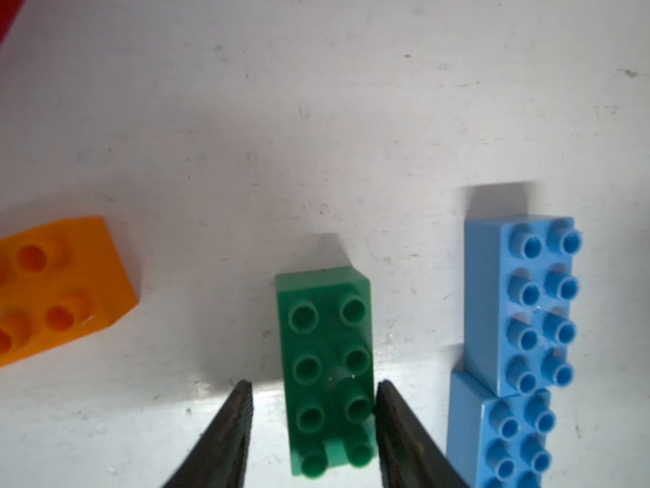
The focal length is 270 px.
I'm wondering how far the loose orange brick near (17, 296) is from the dark green lego brick near (326, 371).
[1] 0.091 metres [2] 0.148 metres [3] 0.239 metres [4] 0.056 metres
1
Determine whether the dark green lego brick near (326, 371) is positioned at a distance of less than 0.04 metres from the camera.
[1] Yes [2] No
2
What's the camera's distance to the loose orange brick near (17, 296)?
[1] 0.071 metres [2] 0.047 metres
1
Along the viewing direction, how far away is the point at (328, 273)?
[1] 0.053 metres [2] 0.015 metres [3] 0.102 metres [4] 0.028 metres
3
Could you check which is nearer to the camera, the point at (141, 166) or the point at (452, 382)?
[1] the point at (141, 166) [2] the point at (452, 382)
1
Check if the point at (565, 246) is closer to camera than the point at (62, 172).
[1] No [2] Yes
1
